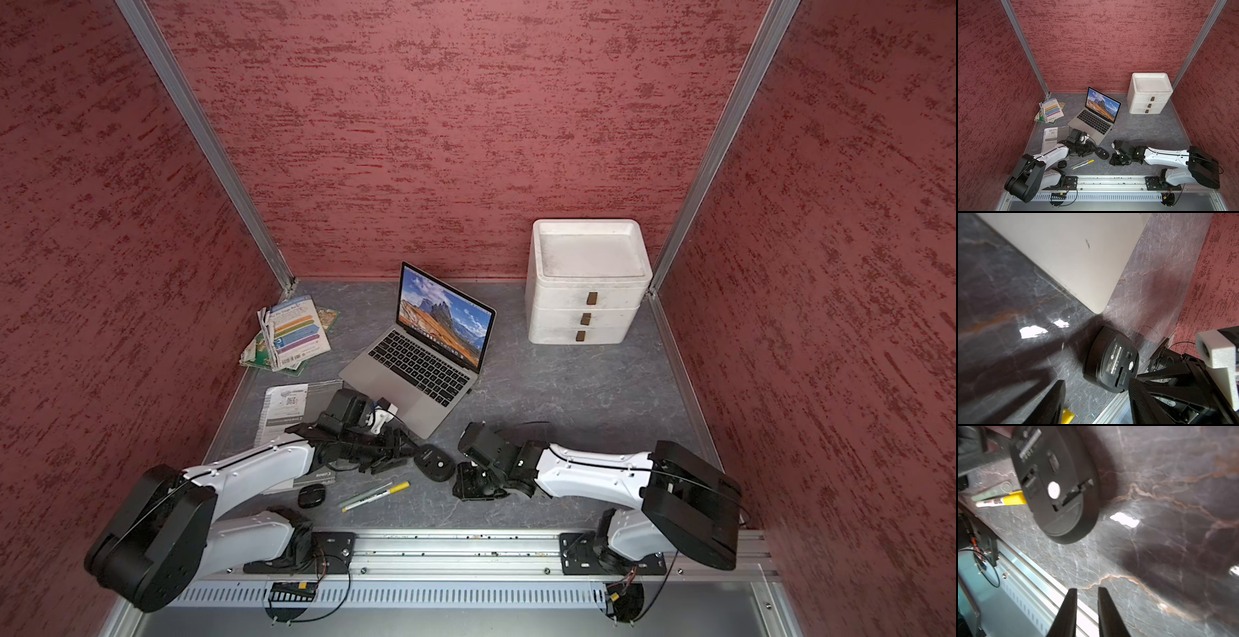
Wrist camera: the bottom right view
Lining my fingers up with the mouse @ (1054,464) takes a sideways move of 0.8 inches to the left.
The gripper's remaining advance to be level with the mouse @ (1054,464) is 1.2 inches.
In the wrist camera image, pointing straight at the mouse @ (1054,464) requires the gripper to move up.
